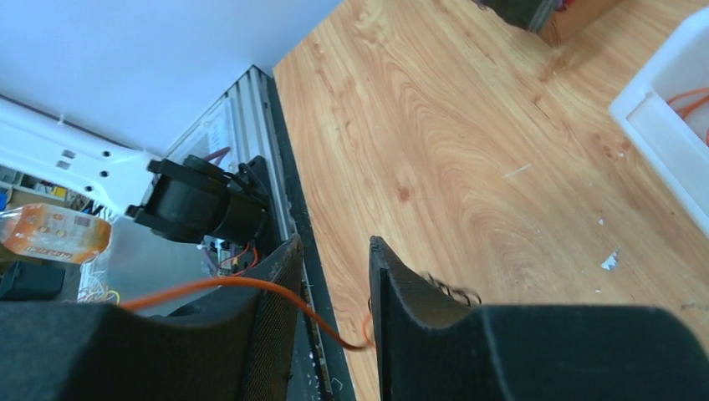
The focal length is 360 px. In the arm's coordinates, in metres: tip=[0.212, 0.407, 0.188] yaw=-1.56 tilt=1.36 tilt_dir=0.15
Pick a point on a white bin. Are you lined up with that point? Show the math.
White bin: at (668, 138)
Spot straight below the gripper: (472, 305)
Offset right in the picture ≈ 0.140 m
Offset up in the picture ≈ 0.074 m
Picture right, in the arm's axes = (cos(yaw), sin(yaw)) = (cos(-1.56), sin(-1.56)) = (0.011, -1.000)
Picture up, in the arm's axes = (-sin(yaw), cos(yaw)) = (1.000, 0.011)
Move = offset right × picture right + offset up × picture up = 0.140 × (0.011, -1.000) + 0.074 × (1.000, 0.011) = (0.076, -0.139) m
New position = tip + move = (0.212, 0.407) + (0.076, -0.139) = (0.288, 0.268) m
Length of the move = √(0.076² + (-0.139)²) = 0.158 m
Lined up (within 0.02 m)? 0.158 ≥ 0.02, so no
